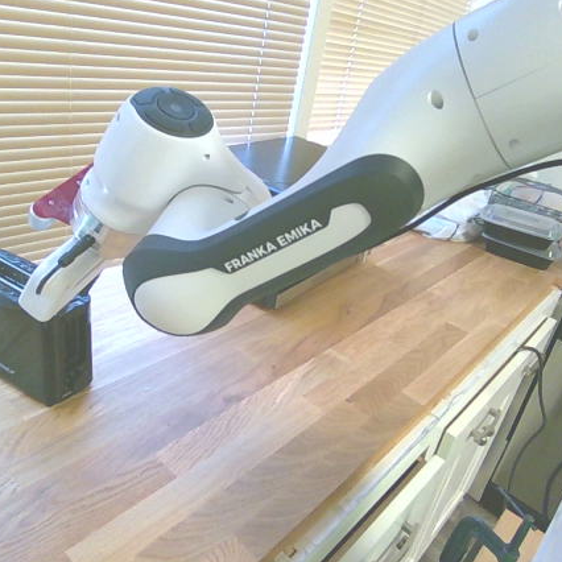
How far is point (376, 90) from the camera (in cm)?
36.1
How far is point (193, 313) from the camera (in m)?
0.416
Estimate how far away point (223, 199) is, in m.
0.465
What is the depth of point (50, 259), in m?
0.509
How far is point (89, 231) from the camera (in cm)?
51.5
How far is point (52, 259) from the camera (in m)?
0.510
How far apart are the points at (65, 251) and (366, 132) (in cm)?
32.4
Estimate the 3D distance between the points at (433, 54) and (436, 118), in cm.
4.2
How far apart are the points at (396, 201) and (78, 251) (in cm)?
31.5
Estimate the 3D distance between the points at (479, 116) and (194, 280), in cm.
22.5
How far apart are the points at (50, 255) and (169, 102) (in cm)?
19.1
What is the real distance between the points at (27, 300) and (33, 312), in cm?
1.4
